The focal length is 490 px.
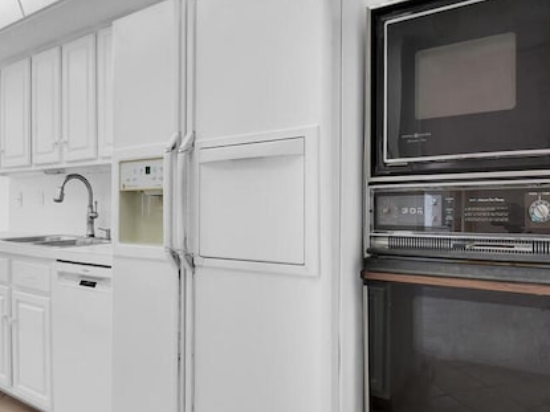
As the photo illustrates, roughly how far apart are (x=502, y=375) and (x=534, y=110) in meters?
0.67

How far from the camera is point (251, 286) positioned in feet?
4.80

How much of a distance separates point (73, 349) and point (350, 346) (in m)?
1.56

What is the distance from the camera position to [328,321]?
4.34 ft

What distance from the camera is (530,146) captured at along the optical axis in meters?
1.22

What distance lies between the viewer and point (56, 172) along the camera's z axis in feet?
12.5

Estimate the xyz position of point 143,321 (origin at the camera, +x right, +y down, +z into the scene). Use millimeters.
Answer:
(-464, 407, 1731)

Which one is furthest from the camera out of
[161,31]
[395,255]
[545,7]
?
[161,31]

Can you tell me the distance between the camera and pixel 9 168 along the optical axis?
3.80 m

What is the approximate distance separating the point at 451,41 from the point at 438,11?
3.8 inches

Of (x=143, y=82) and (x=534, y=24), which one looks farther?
(x=143, y=82)

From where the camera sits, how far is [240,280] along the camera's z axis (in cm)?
149

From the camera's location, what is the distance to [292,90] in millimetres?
1375

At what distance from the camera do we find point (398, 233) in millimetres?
1429

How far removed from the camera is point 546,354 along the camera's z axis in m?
1.21

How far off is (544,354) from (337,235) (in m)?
0.58

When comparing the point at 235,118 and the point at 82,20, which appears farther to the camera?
the point at 82,20

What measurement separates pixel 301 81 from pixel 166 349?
99 centimetres

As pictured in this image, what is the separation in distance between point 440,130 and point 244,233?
0.63 m

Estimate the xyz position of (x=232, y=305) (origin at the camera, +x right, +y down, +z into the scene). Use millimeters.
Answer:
(-130, 304, 1505)

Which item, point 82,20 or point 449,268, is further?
point 82,20

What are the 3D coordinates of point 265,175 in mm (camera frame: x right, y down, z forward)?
(-28, -89, 1442)

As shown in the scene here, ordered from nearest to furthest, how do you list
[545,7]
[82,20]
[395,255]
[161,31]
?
[545,7] → [395,255] → [161,31] → [82,20]
